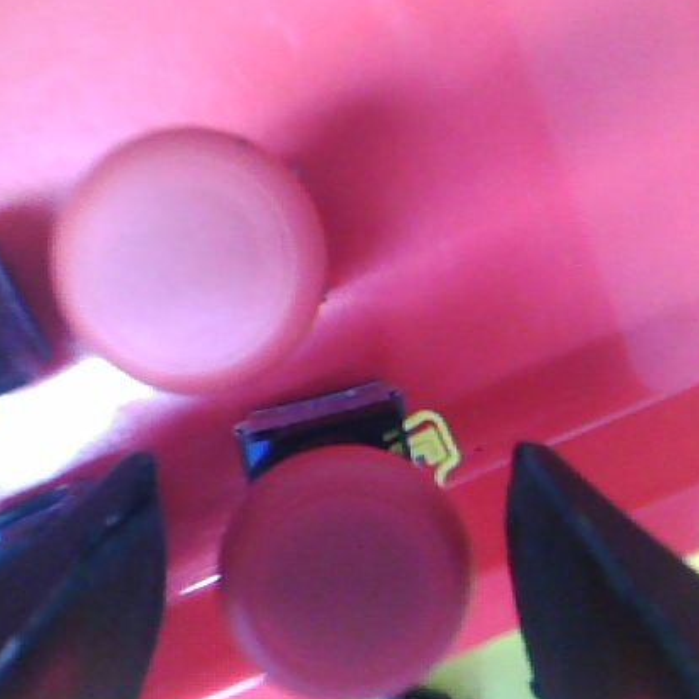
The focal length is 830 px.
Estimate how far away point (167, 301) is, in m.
0.121
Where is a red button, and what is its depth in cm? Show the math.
Pixel: (346, 550)
Edge pixels: (223, 573), (469, 573)
Size in the image = 469 - 223 = 246 px
True size: about 3.7 cm
Depth = focal length * true size / size in the image = 830 * 3.7 / 246 = 12.5 cm
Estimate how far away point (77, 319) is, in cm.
12.1
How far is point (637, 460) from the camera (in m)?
0.186
